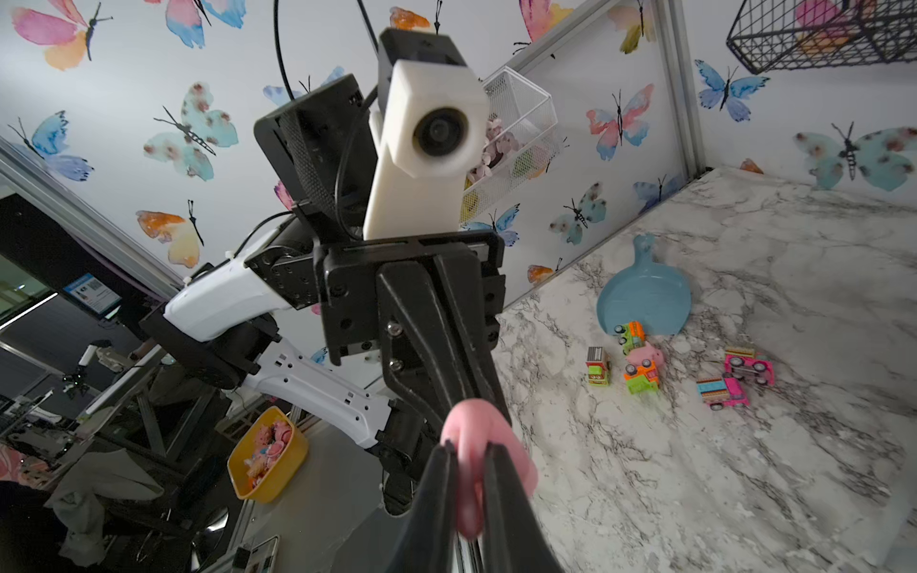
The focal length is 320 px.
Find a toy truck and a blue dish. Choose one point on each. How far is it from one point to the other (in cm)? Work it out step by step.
Toy truck: at (597, 359), depth ≈ 50.4 cm
Blue dish: at (645, 295), depth ≈ 56.8 cm
Gap across the image ≈ 14.4 cm
Depth gap = 56.8 − 50.4 = 6.4 cm
Distance = √(gap across the image² + depth gap²) = √(14.4² + 6.4²) = 15.8 cm
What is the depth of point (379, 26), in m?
0.547
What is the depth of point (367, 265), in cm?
13.3
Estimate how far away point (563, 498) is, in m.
0.431
